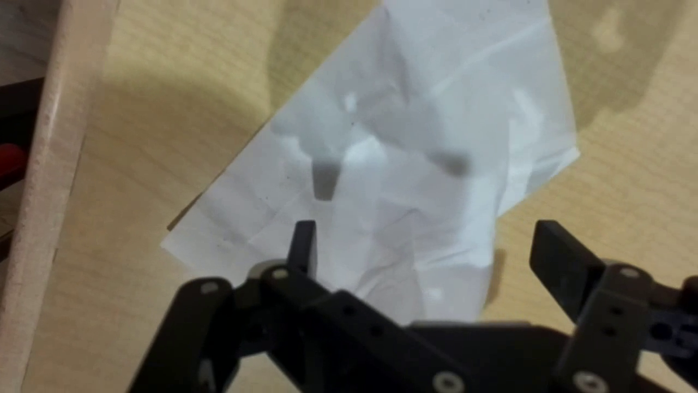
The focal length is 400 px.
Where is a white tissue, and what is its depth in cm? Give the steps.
Pixel: (420, 134)
Edges: (307, 80), (493, 249)
Apparent size = √((493 − 307)² + (249 − 80)²) = 251 px
True size ≈ 12.0 cm
Depth = focal length × true size / apparent size = 400 × 12.0 / 251 = 19.1 cm
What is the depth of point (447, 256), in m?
0.20
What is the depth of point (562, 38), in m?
0.16
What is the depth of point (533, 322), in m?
0.22
